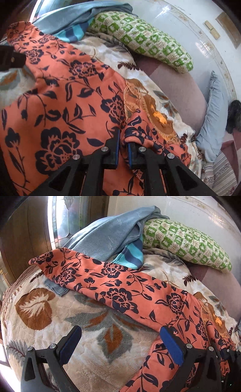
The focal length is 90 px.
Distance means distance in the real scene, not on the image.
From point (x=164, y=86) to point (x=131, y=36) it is 28.1 cm.
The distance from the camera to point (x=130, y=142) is 9.4 cm.
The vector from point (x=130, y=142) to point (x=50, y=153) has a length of 9.4 cm.
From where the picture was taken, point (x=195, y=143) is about 35.6 cm away.
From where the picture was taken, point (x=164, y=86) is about 42.7 cm away.
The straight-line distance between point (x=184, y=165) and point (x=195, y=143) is 48.5 cm.
